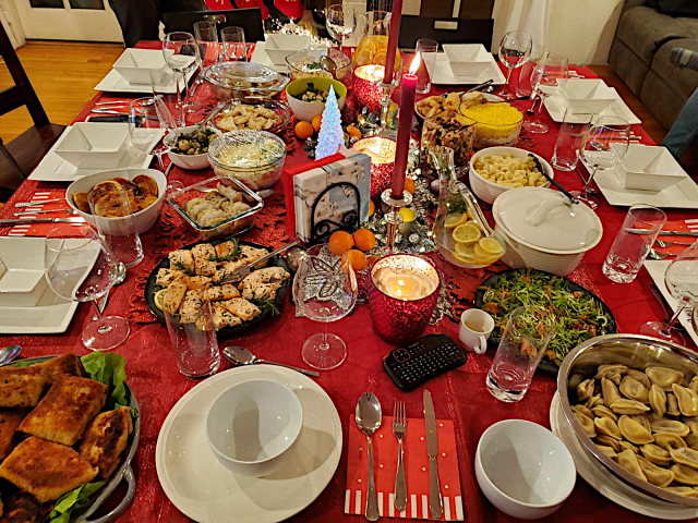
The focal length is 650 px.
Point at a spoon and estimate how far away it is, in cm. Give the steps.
Location: (368, 428)
Edges: (368, 392), (373, 520)
Apparent size = sqrt((373 - 368)^2 + (520 - 392)^2) = 128 px
Actual size ≈ 18.8 cm
Distance = focal length * actual size / apparent size = 650 * 18.8 / 128 = 95.5 cm
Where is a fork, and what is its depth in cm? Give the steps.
Location: (400, 469)
Edges: (398, 401), (400, 511)
Apparent size = sqrt((400 - 398)^2 + (511 - 401)^2) = 110 px
Actual size ≈ 15.9 cm
Distance = focal length * actual size / apparent size = 650 * 15.9 / 110 = 94.0 cm
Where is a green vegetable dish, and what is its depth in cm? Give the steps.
Location: (551, 299)
Edges: (480, 287), (615, 330)
Apparent size = sqrt((615 - 480)^2 + (330 - 287)^2) = 142 px
Actual size ≈ 24.6 cm
Distance = focal length * actual size / apparent size = 650 * 24.6 / 142 = 112.6 cm
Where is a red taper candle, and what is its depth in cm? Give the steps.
Location: (405, 128)
Edges: (396, 198), (418, 52)
Apparent size = sqrt((418 - 396)^2 + (198 - 52)^2) = 148 px
Actual size ≈ 24.1 cm
Distance = focal length * actual size / apparent size = 650 * 24.1 / 148 = 105.8 cm
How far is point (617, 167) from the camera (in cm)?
150.3
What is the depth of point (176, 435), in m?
0.926
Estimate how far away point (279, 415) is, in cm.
92.1
